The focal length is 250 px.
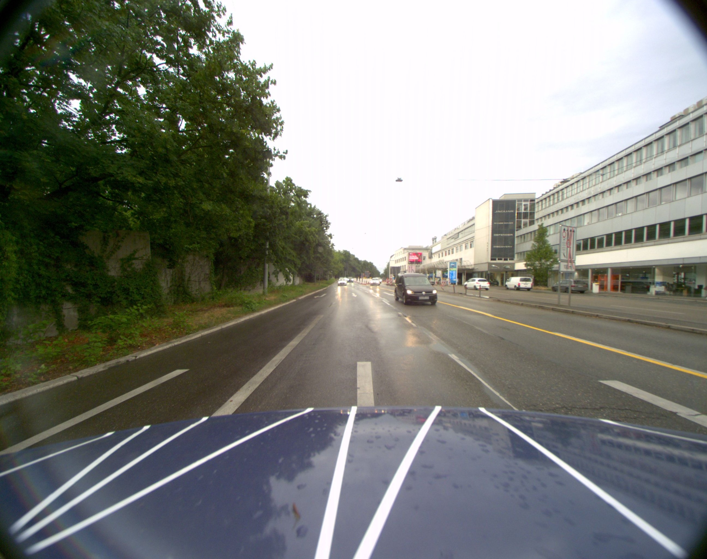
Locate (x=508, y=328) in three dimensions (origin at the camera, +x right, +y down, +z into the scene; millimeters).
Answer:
(4810, 1436, 7772)

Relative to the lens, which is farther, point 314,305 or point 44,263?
point 314,305

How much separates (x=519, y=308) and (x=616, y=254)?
28.3 meters

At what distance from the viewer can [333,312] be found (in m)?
12.1

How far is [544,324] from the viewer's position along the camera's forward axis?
328 inches

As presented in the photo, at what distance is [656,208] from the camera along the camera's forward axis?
24826 mm

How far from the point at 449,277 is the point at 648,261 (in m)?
34.2

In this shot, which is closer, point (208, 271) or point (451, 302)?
point (208, 271)

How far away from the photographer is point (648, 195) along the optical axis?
25865 mm

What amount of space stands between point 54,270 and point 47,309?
1.10m

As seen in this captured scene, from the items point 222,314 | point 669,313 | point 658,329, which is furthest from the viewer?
point 669,313

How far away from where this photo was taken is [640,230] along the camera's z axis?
28.2m

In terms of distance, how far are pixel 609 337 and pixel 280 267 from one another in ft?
75.7

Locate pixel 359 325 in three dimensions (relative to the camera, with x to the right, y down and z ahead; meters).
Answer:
(0.17, 1.52, 8.71)

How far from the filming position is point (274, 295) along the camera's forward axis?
19733 millimetres

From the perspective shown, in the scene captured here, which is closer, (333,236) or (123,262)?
(123,262)

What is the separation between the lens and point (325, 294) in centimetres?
2586

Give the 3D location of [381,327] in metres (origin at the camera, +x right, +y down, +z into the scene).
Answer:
(0.89, 1.50, 8.29)

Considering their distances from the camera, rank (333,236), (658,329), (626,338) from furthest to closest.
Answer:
(333,236), (658,329), (626,338)

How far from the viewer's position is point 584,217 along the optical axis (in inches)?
1358

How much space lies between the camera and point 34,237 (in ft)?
20.8

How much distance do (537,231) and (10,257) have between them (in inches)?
1962

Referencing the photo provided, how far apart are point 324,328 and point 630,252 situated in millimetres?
36988
